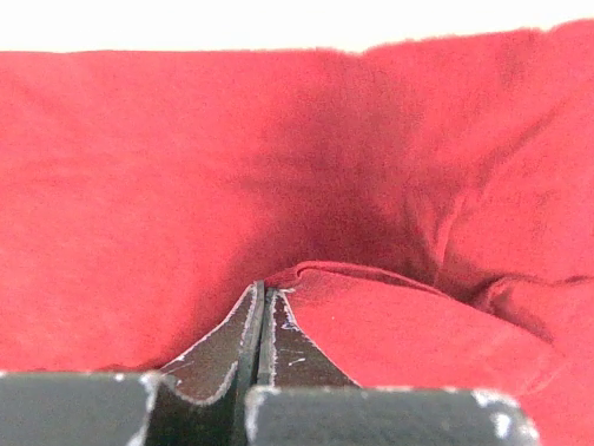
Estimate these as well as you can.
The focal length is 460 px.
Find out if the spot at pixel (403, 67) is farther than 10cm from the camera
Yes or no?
Yes
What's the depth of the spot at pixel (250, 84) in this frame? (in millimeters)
186mm
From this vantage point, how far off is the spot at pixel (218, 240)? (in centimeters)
20.9cm
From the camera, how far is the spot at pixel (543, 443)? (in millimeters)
279mm
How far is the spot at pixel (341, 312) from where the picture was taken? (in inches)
8.3in
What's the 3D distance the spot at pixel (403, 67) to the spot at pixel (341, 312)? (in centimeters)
10.8cm
